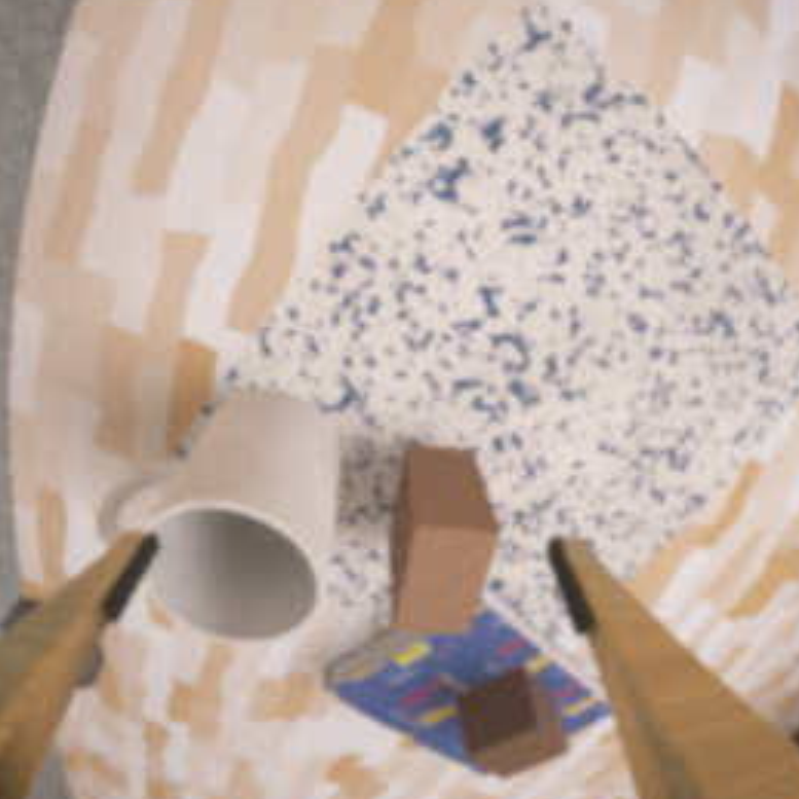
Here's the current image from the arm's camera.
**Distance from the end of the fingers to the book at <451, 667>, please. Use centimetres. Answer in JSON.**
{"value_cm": 26}

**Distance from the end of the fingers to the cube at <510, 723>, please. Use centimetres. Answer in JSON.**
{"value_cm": 26}

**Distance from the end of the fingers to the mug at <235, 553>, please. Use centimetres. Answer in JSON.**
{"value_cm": 16}

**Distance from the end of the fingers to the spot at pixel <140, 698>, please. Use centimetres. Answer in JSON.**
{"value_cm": 41}

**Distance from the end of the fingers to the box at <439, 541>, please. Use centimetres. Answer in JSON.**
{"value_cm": 12}

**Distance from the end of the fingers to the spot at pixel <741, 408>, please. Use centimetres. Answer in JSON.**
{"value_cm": 29}

